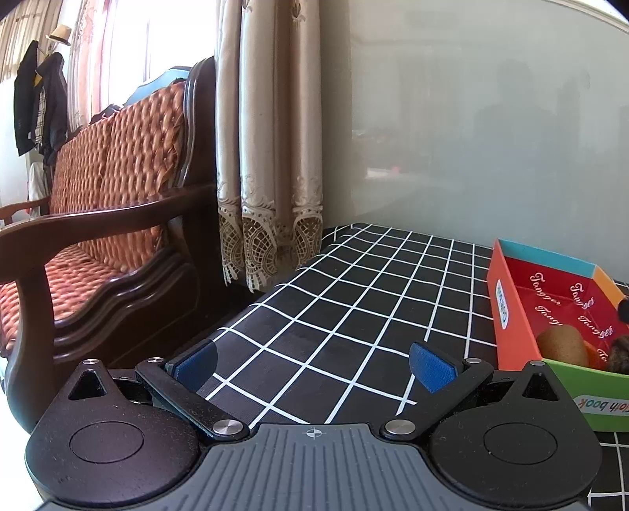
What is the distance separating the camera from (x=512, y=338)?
179mm

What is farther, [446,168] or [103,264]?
[103,264]

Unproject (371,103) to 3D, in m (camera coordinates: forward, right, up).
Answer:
(0.500, 0.112, 0.329)

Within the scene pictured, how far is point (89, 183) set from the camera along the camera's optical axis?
0.839m

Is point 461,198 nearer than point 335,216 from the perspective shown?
Yes

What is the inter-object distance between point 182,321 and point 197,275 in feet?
0.364

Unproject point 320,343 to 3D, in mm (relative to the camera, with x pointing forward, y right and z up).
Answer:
(236, 5, -59)

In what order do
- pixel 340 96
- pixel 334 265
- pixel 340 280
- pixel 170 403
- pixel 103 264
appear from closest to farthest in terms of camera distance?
pixel 170 403
pixel 340 280
pixel 334 265
pixel 340 96
pixel 103 264

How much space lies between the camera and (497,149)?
0.419 meters

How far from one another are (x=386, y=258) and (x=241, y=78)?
15.68 inches

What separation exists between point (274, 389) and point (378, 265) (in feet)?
0.758

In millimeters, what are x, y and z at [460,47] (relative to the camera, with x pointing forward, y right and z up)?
(368, 269, 411)

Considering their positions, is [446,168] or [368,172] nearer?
[446,168]

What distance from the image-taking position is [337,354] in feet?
0.733

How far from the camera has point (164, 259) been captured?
599 millimetres

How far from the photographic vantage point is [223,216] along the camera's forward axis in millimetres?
540

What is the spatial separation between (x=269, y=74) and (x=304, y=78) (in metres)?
0.067

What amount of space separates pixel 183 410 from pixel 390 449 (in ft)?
0.168

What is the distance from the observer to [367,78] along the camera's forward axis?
0.481 metres

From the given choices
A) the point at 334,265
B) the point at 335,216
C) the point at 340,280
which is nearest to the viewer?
the point at 340,280

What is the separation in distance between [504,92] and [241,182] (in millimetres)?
518

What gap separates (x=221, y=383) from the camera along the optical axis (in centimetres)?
19.1

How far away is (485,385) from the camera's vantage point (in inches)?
3.05
